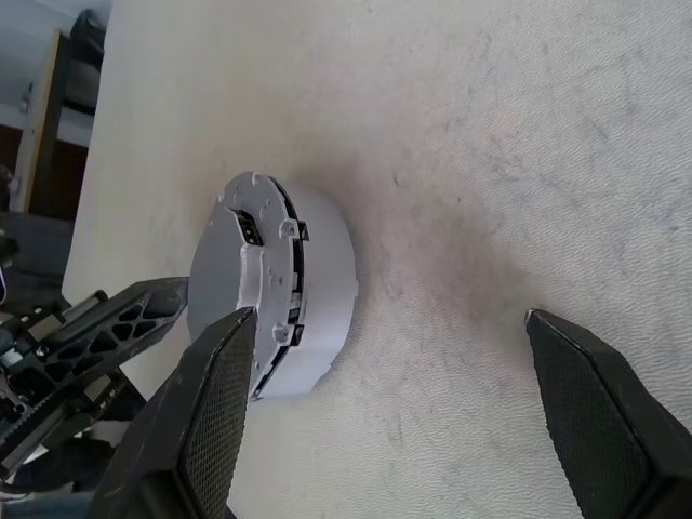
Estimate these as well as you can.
<question>how much further back is point [417, 356] compared to point [563, 290]
Use centimetres. Tell me briefly.</question>
<answer>2.9 cm behind.</answer>
<question>how much further back is the housing at [318, 291] compared to point [667, 187]
Use centimetres. Tell me briefly.</question>
<answer>4.6 cm behind.</answer>
<question>how much further back is point [148, 289] compared to point [204, 367]
Use centimetres. Tell me briefly.</question>
<answer>10.6 cm behind.</answer>
